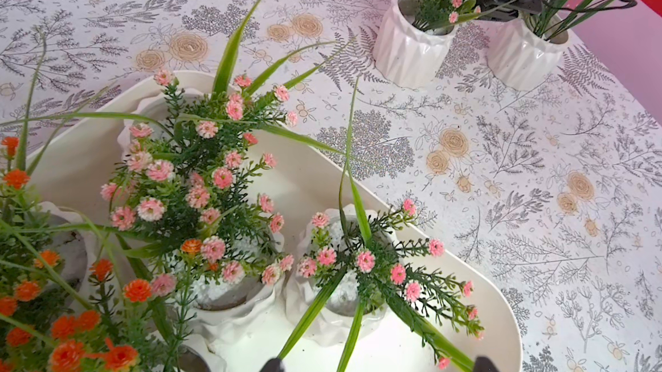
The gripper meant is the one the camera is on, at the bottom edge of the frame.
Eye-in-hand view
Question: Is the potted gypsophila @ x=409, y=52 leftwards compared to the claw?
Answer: No

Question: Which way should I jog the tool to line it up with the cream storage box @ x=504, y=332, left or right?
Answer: right

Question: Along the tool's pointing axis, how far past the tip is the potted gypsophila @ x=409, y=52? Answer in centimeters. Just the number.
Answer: 38.9

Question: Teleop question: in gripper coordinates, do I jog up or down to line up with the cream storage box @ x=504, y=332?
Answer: down

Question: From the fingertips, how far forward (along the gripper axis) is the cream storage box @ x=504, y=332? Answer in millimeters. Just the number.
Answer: 145

